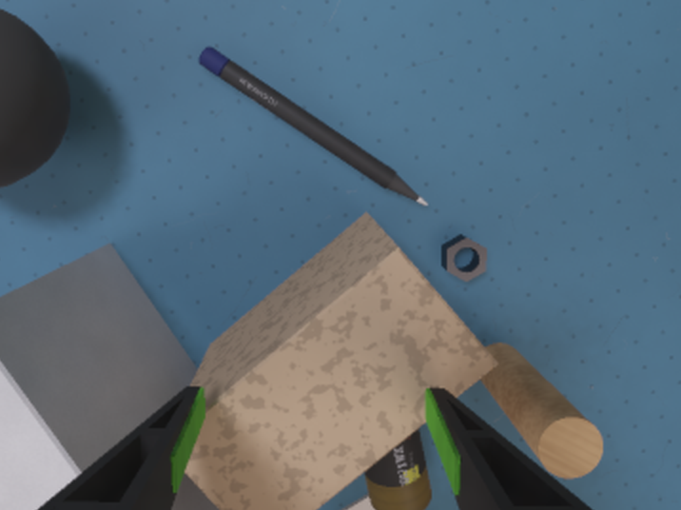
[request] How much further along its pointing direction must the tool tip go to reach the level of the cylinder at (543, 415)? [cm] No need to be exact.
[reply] 2
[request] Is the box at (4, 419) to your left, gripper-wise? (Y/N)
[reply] Y
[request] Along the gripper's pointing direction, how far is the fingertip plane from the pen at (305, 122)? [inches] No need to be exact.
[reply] 3
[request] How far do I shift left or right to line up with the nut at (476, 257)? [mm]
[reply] right by 68
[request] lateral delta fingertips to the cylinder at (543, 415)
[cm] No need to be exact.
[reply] right by 7
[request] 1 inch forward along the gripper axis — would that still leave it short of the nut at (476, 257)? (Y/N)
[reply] Y
